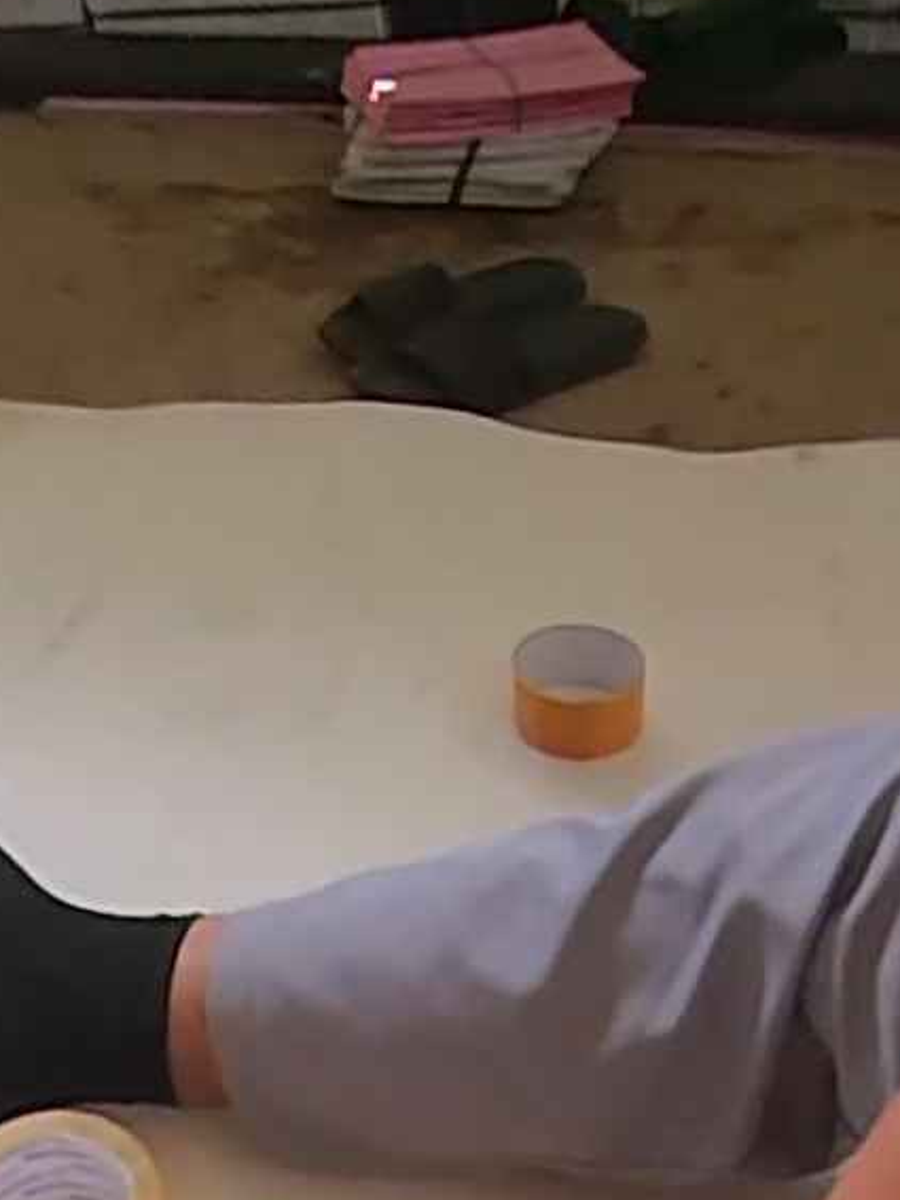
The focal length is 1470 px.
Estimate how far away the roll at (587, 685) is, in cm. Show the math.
Endpoints: (580, 624), (580, 762)
Actual size ≈ 8.6 cm
Size in the image = 762 - 624 = 138 px
Depth = focal length × actual size / size in the image = 1470 × 8.6 / 138 = 91.6 cm
